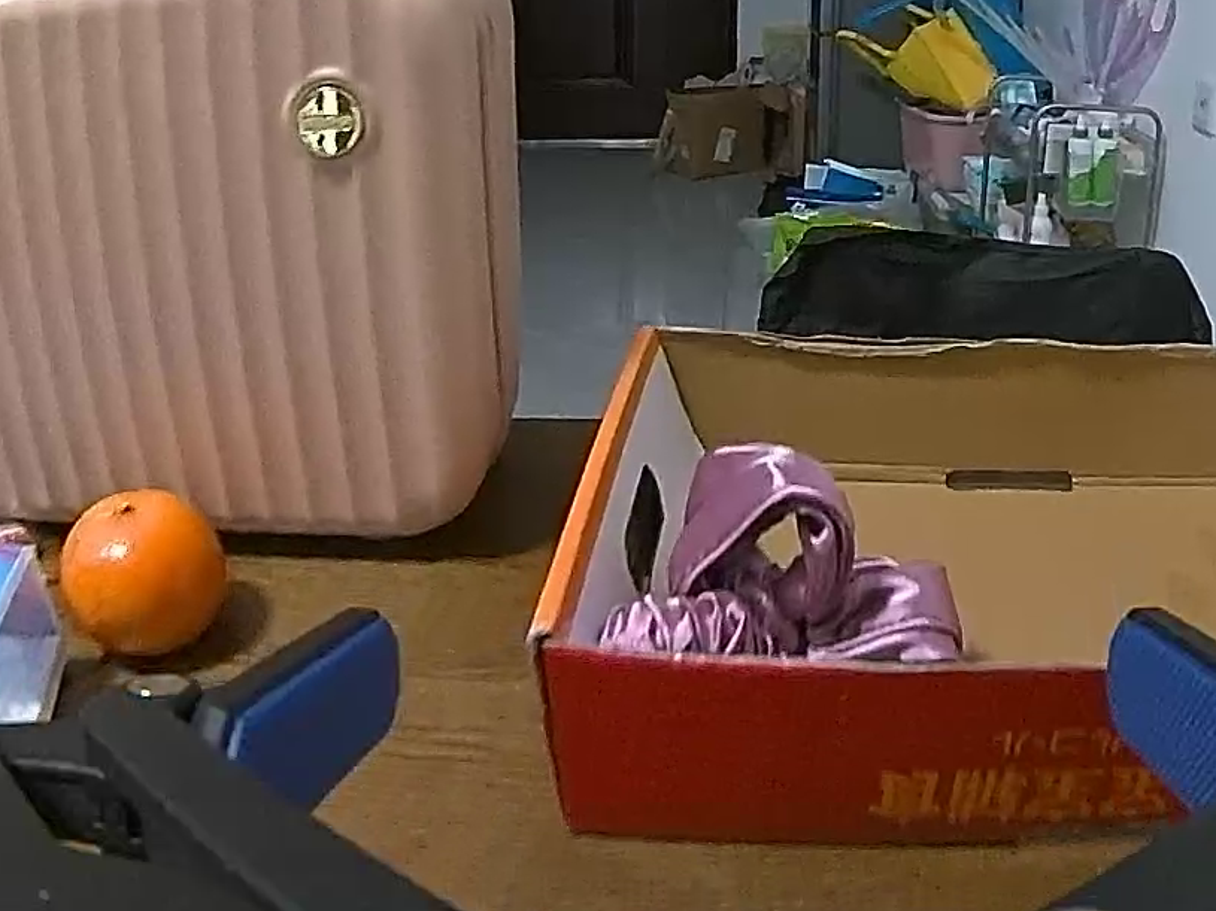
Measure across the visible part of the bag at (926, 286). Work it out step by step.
Actual size ≈ 46.6 cm
Edges: (769, 284), (1196, 290)
Apparent size = √((1196 − 769)² + (290 − 284)²) = 427 px
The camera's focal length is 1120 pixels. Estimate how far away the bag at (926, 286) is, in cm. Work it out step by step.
Distance from the camera = focal length × actual size ÷ apparent size = 1120 × 46.6 ÷ 427 = 122.2 cm
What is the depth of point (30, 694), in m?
0.30
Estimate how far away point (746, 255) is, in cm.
324.1
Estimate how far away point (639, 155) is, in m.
4.51
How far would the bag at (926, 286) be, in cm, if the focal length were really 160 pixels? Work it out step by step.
Distance from the camera = focal length × actual size ÷ apparent size = 160 × 46.6 ÷ 427 = 17.5 cm
